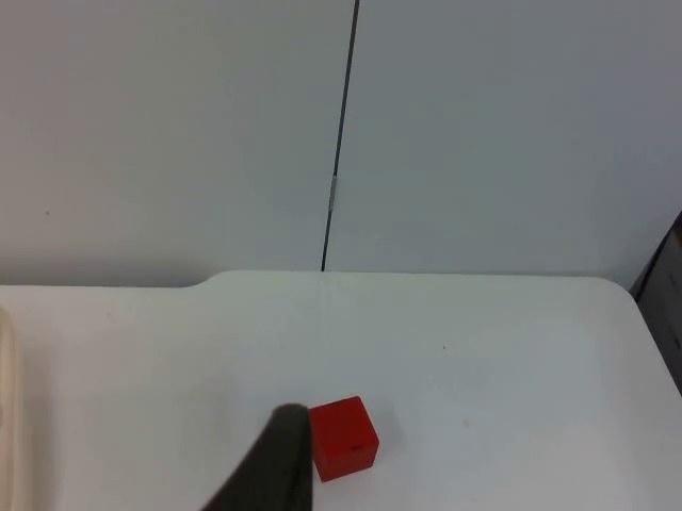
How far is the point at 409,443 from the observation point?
0.62 m

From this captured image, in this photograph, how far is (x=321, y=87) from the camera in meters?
0.58

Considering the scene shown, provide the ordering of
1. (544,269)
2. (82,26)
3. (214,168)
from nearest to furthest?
1. (82,26)
2. (214,168)
3. (544,269)

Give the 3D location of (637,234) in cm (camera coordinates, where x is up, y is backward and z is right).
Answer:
(4.6, -76.4, 34.7)

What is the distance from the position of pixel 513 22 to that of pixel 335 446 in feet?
1.27

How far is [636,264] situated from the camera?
0.81 meters

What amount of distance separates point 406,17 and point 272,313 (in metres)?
0.34

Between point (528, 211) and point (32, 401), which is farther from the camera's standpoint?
point (528, 211)

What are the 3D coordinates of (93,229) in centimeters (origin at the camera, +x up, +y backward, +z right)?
(4.7, -69.1, -26.0)

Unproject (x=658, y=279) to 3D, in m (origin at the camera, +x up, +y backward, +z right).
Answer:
(-0.008, -1.047, 0.508)

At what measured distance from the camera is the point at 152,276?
0.75 meters

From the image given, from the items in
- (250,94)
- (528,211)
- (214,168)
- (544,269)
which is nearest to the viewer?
(250,94)

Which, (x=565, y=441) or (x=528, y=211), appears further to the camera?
(x=528, y=211)

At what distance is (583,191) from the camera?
70.3 centimetres

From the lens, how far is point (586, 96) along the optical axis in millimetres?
608

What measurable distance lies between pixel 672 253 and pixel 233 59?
0.76 m

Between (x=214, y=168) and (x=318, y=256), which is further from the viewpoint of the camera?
(x=318, y=256)

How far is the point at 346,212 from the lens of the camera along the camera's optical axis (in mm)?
698

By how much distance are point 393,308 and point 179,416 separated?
10.43 inches

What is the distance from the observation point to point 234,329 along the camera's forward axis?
27.41 inches

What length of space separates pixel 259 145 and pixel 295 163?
0.04 meters

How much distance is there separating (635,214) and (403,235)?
26.1 cm

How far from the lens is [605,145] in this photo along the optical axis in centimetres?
65.5
